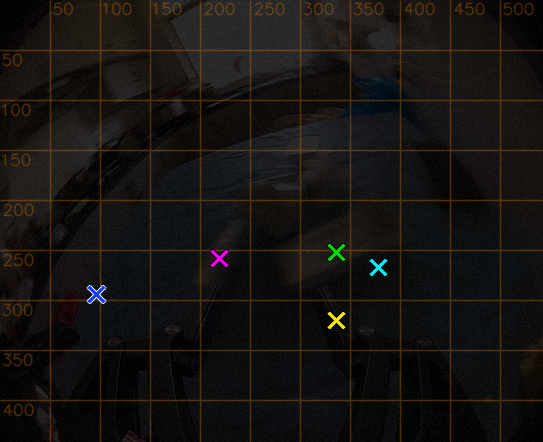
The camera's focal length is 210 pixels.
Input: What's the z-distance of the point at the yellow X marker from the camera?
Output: Roughly 0.084 m.
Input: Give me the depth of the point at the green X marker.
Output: Depth: 0.177 m.
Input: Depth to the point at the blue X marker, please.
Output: It's roughly 0.288 m from the lens.
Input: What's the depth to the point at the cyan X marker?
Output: Close to 0.165 m.
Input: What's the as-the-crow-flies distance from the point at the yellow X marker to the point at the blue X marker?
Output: Roughly 0.421 m.
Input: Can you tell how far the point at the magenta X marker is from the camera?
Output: Its depth is about 0.204 m.
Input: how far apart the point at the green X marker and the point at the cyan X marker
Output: Roughly 0.042 m.
